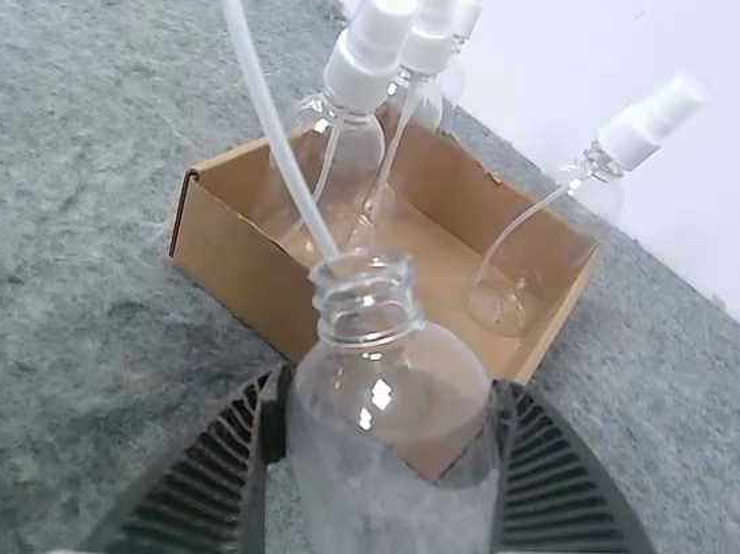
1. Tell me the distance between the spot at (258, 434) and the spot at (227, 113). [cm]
29.4 centimeters
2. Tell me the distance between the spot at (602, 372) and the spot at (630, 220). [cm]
16.7 centimeters
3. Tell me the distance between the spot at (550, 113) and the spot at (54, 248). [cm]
35.4 centimeters
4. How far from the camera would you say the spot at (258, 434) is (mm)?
109 millimeters
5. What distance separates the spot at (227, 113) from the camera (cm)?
36.6 centimeters
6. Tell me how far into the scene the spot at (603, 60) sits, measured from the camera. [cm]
41.7 centimeters
